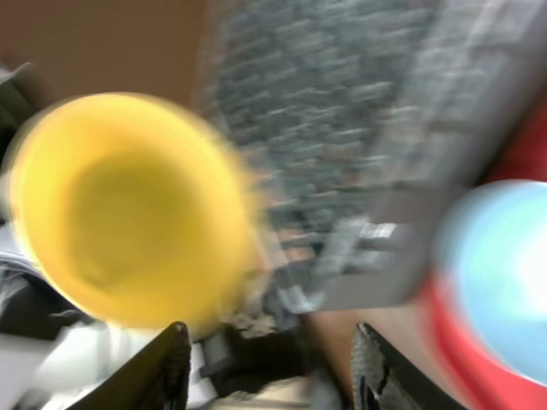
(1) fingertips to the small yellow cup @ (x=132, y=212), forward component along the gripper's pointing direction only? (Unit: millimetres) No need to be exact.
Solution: ~49 mm.
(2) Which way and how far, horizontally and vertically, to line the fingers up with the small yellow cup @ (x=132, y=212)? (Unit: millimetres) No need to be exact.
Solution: Left 50 mm, up 13 mm.
